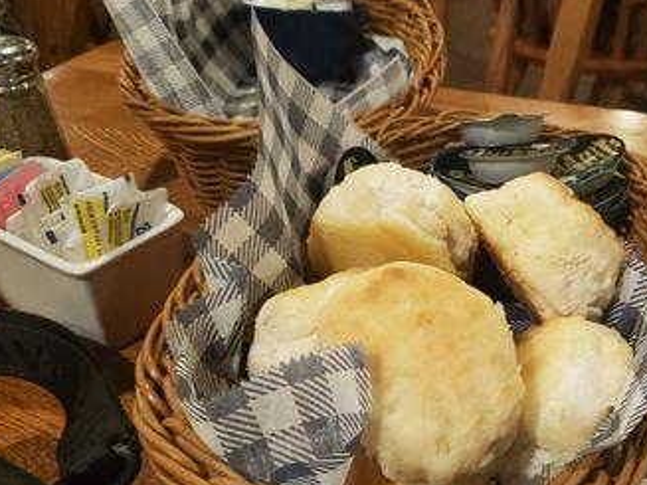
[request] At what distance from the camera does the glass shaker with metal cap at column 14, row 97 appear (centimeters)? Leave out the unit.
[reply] 55.1
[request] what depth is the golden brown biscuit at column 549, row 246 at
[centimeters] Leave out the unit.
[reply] 43.0
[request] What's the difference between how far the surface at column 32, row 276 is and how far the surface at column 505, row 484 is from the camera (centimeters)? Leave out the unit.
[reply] 9.2
